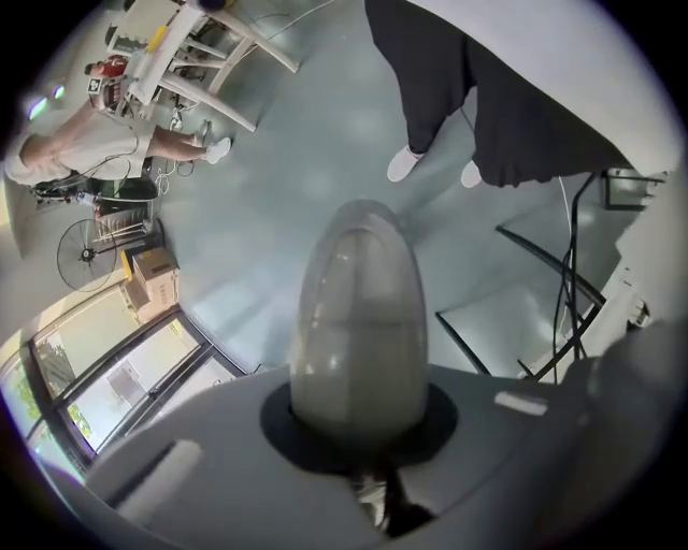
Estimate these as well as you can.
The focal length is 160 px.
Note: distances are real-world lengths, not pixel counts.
Work out how far the point at (398, 175) is from the point at (476, 314).

About 1043 mm

Work out how far the point at (340, 139) is from the point at (404, 168).

About 383 mm

Work out how far the point at (479, 363) is from the point at (214, 329).

About 2595 mm

